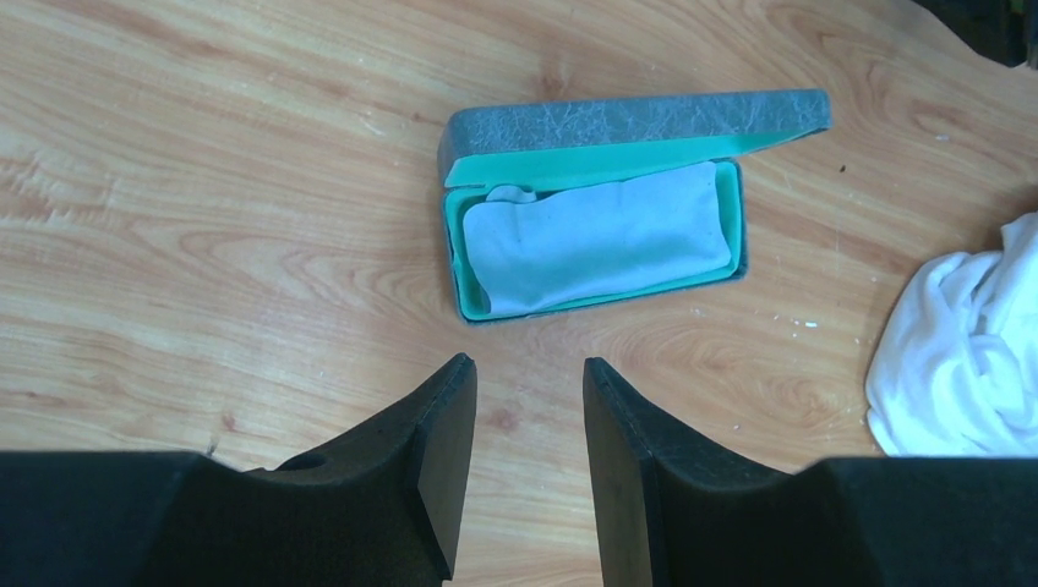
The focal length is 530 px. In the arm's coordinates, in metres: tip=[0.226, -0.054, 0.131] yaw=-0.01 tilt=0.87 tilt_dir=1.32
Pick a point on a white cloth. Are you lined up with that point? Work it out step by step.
White cloth: at (952, 373)
Where the gripper would land if it went straight down: (464, 325)
Offset right in the image ≈ 0.271 m
Offset up in the image ≈ -0.026 m
Image right, in the arm's axes = (cos(yaw), sin(yaw)) = (cos(-0.01), sin(-0.01)) = (1.000, -0.010)
Image up, in the arm's axes = (-sin(yaw), cos(yaw)) = (0.010, 1.000)
Move = offset right × image right + offset up × image up = 0.271 × (1.000, -0.010) + (-0.026) × (0.010, 1.000) = (0.271, -0.029) m
New position = tip + move = (0.226, -0.054) + (0.271, -0.029) = (0.497, -0.083) m
Distance to move = √(0.271² + (-0.029)²) = 0.273 m
Lined up (within 0.02 m)? 0.273 ≥ 0.02, so no
